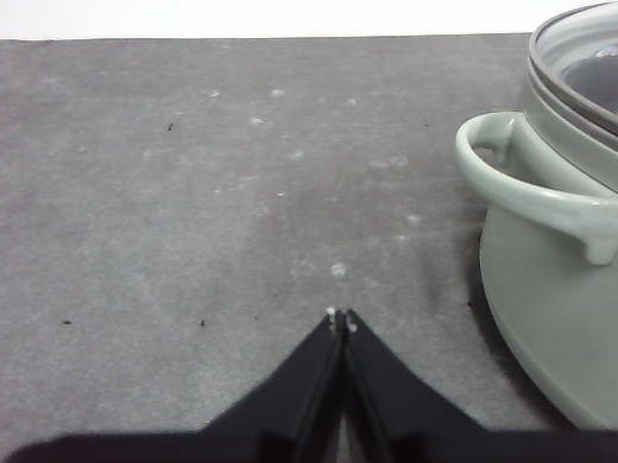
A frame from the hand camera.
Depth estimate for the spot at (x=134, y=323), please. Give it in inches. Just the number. 11.7
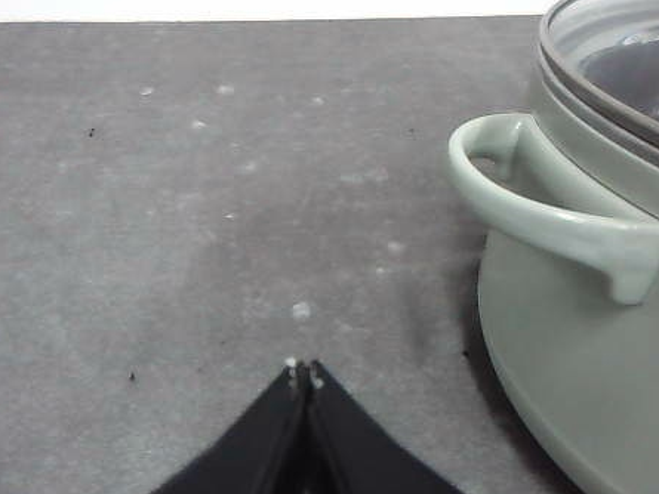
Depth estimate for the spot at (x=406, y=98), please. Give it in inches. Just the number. 21.9
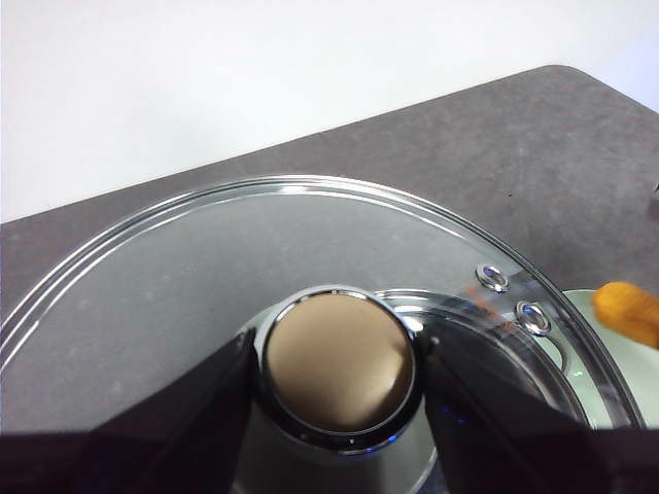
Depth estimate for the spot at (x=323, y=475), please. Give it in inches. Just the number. 4.5
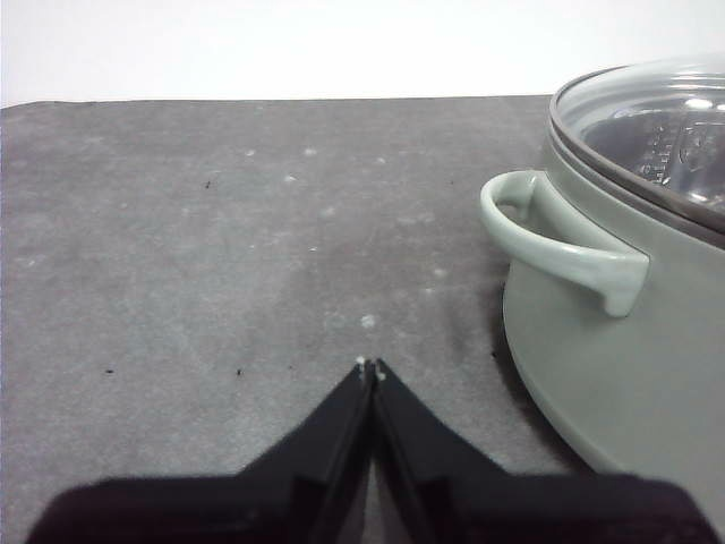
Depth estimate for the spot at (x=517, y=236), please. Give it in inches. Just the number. 7.0
